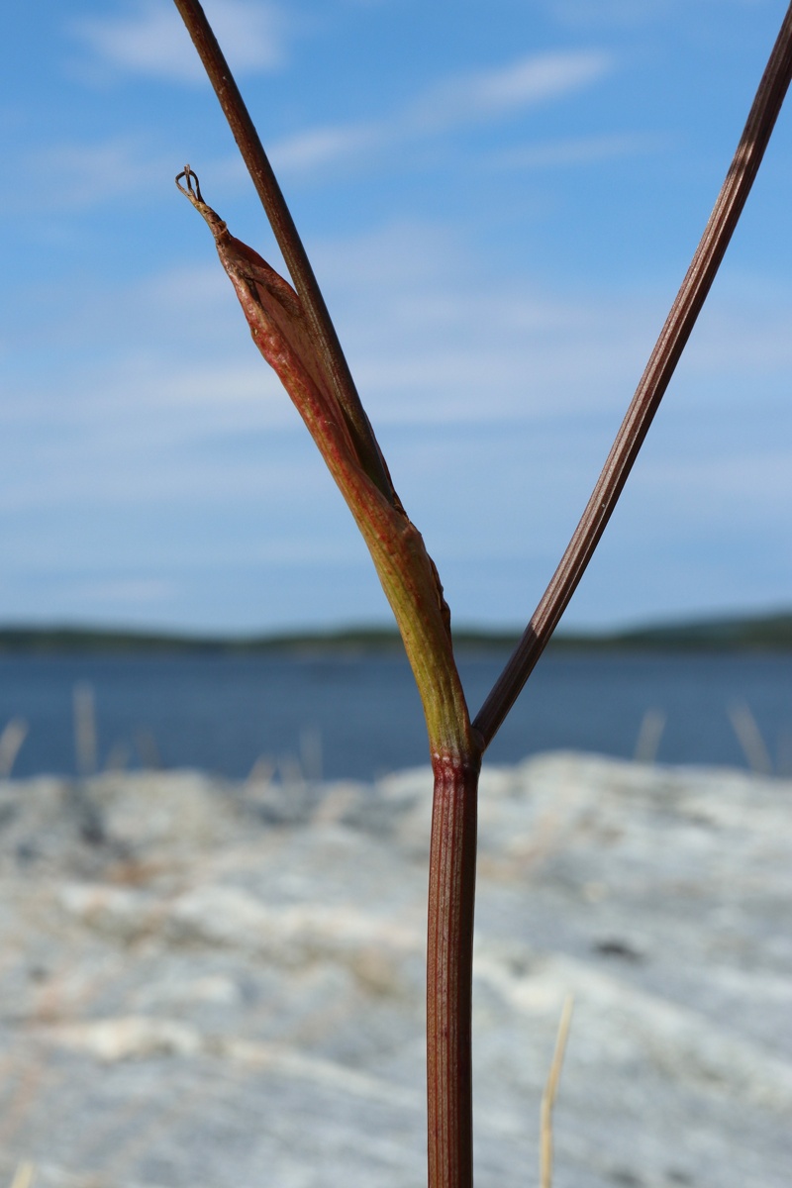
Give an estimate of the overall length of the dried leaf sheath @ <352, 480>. 2.0 inches, roughly.
